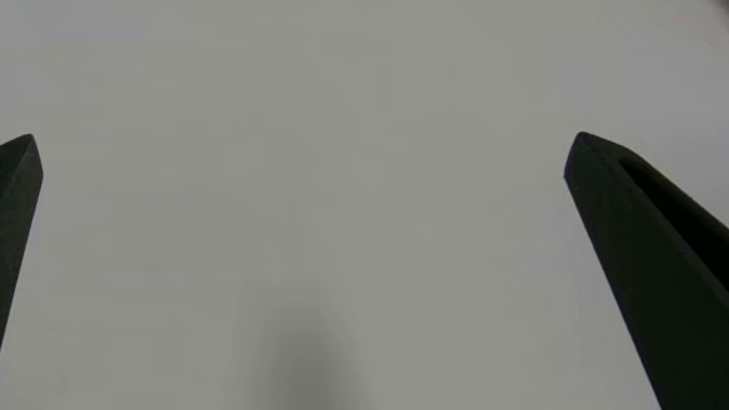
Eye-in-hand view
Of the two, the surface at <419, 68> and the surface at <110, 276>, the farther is the surface at <419, 68>.
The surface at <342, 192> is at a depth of 25.5 cm.
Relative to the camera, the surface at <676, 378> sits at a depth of 9.9 cm.
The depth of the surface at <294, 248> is 23.6 cm.
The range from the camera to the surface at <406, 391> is 20.7 cm.
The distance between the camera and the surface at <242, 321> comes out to 21.5 cm.
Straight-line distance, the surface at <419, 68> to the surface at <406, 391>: 15.2 cm.
